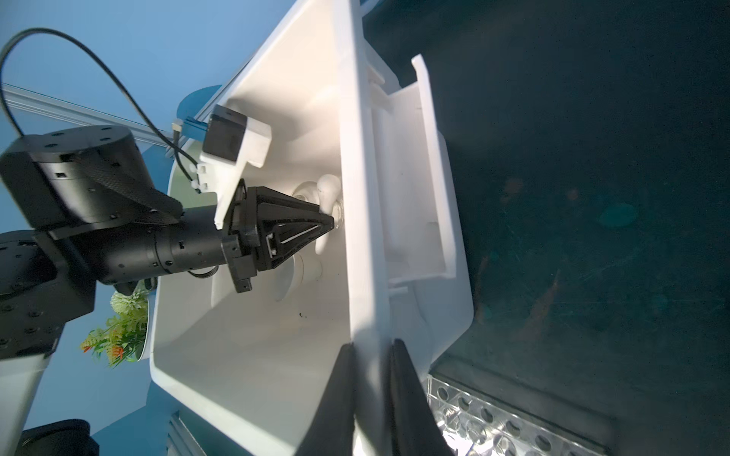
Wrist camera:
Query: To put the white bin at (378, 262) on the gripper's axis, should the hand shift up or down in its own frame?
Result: up
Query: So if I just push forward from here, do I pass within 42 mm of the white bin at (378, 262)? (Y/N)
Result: Y
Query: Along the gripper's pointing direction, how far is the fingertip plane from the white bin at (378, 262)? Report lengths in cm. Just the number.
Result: 1.5
